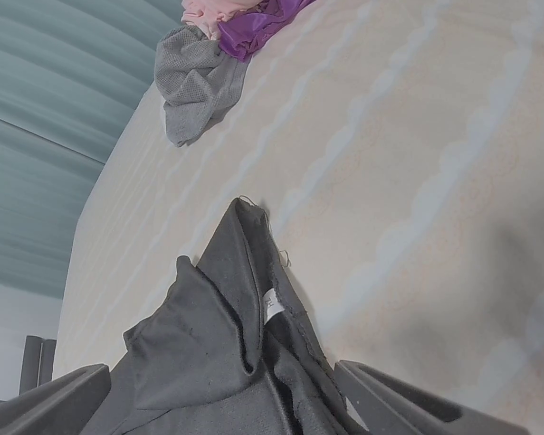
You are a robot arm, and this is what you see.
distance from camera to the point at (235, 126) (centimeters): 28
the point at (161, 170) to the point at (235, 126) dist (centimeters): 19
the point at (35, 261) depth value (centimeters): 148
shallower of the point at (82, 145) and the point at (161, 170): point at (161, 170)
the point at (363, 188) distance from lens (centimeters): 15
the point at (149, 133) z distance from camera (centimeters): 58
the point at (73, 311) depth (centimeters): 56
